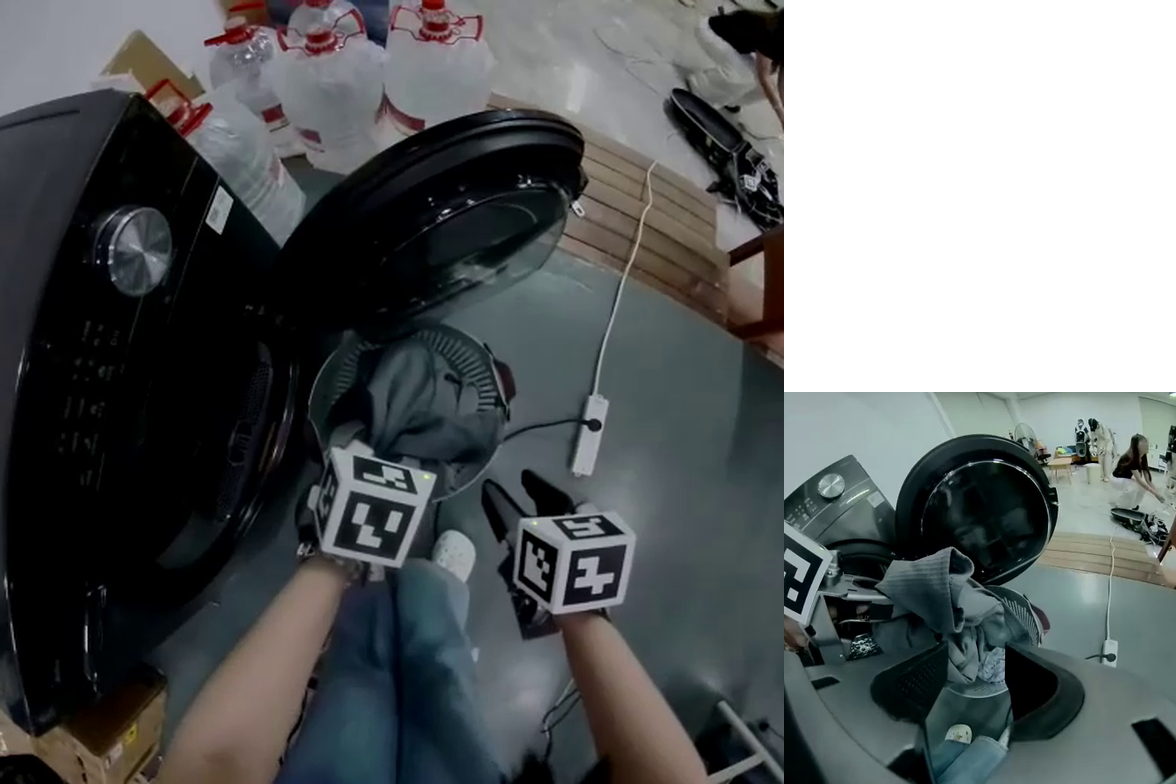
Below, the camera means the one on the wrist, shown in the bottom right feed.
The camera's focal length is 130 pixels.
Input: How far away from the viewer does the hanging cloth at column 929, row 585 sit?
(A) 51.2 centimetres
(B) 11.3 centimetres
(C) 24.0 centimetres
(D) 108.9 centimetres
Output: B
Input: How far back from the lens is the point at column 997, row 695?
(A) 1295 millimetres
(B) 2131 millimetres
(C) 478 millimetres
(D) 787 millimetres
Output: C
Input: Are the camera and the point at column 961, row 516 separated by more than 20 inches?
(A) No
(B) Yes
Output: A
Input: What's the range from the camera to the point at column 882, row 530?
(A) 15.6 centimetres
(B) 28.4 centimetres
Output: B
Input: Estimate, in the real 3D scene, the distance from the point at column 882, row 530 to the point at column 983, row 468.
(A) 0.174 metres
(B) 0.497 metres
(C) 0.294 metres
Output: C
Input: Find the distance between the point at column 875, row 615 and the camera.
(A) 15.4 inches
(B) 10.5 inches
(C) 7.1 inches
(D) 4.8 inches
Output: D
